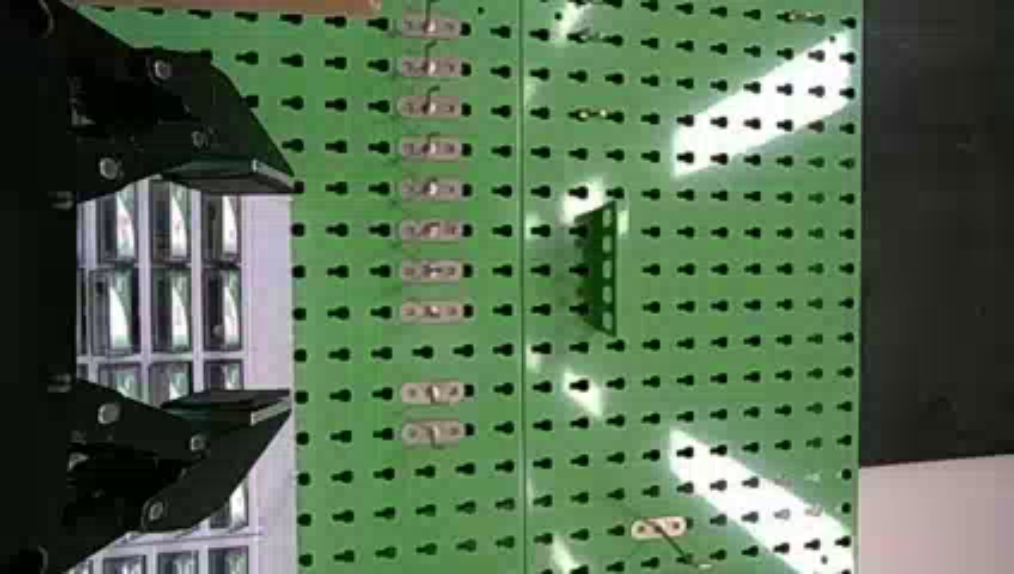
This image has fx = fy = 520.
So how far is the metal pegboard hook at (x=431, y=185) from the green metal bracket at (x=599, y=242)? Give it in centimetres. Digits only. 24.2
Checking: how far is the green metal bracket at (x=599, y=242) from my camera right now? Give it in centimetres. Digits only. 71.6
